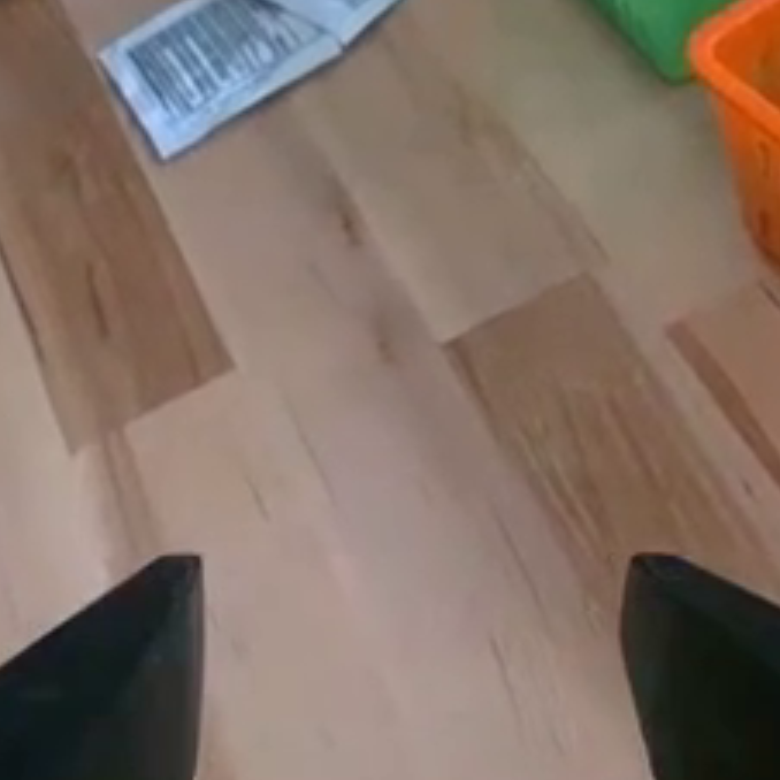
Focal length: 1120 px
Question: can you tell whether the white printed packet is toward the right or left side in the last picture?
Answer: Left.

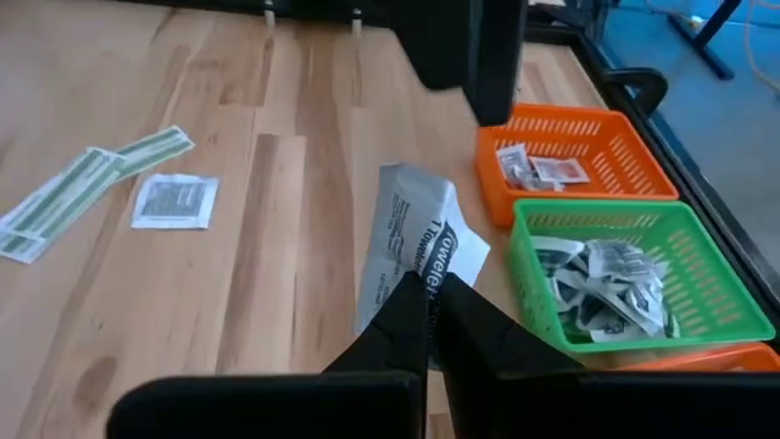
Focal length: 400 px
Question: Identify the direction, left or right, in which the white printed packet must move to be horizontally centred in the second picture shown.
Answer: Right.

